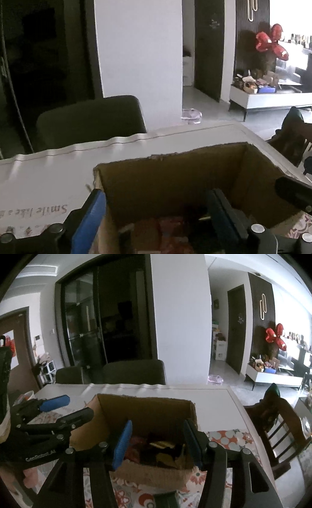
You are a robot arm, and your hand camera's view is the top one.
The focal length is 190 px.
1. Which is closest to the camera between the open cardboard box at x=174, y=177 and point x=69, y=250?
Point x=69, y=250
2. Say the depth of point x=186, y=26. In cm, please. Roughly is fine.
Approximately 328 cm
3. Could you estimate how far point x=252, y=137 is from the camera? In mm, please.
Approximately 554 mm
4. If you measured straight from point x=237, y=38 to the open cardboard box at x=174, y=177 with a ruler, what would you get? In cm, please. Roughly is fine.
Approximately 247 cm
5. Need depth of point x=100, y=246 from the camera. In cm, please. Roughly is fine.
Approximately 14 cm
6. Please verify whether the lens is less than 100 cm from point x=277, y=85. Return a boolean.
False
